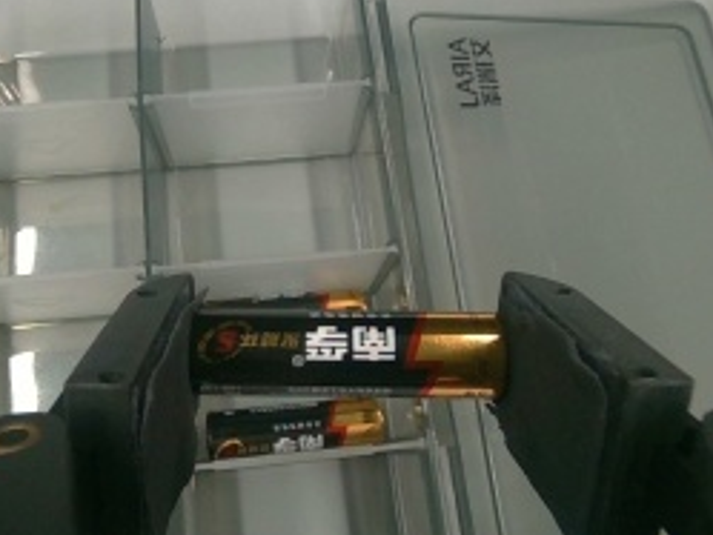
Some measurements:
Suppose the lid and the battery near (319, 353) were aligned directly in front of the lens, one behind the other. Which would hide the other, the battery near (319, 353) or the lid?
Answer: the battery
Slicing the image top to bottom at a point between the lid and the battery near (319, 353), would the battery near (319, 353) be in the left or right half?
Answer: left
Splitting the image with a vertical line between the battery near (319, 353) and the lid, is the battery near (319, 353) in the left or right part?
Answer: left
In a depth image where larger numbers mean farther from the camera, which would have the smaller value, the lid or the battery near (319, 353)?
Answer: the battery
